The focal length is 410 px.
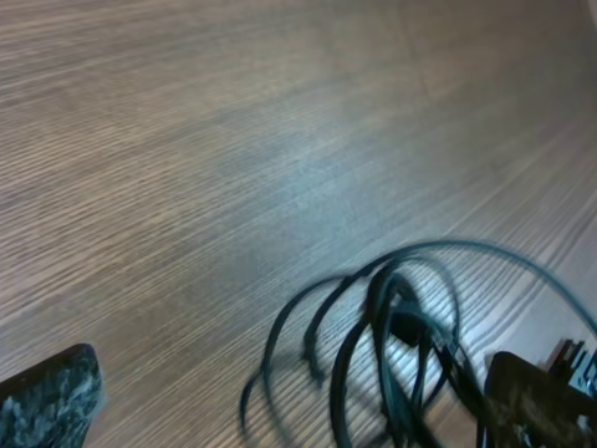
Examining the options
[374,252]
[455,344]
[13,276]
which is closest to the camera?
[13,276]

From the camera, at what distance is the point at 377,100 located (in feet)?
1.188

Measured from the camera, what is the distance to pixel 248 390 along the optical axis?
0.269 meters

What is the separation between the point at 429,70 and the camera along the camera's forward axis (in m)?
0.406

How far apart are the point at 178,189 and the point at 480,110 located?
0.355 m

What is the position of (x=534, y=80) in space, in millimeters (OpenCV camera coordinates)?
(307, -187, 522)

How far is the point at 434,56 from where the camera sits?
413mm

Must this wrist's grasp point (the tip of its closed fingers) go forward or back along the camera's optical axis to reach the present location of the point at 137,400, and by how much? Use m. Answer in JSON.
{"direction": "forward", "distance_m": 0.136}

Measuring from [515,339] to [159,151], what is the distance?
41.6 cm

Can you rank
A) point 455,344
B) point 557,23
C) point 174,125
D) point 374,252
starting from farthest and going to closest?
point 557,23, point 455,344, point 374,252, point 174,125

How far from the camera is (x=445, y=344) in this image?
378 mm

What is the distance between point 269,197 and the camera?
0.959 ft

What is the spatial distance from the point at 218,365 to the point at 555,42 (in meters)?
0.622

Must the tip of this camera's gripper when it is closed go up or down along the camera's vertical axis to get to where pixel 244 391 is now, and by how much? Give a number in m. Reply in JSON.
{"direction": "down", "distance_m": 0.077}

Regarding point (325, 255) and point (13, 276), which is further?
point (325, 255)

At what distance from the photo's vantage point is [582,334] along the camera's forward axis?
0.527 m

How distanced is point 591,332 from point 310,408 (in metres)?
0.463

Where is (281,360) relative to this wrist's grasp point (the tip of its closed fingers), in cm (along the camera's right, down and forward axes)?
(-1.1, 6.2, 18.9)

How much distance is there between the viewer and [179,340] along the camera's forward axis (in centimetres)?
24.8

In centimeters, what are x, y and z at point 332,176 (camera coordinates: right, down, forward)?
(2.7, -3.9, 32.6)

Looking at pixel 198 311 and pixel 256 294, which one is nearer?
pixel 198 311

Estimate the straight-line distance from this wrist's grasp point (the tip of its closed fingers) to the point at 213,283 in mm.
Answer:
177

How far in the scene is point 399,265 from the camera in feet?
1.169

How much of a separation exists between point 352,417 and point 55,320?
222 mm

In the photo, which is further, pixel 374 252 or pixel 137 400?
pixel 374 252

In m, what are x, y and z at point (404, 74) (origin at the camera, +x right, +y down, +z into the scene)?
(0.102, -0.143, 0.386)

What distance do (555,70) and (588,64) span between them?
0.394 ft
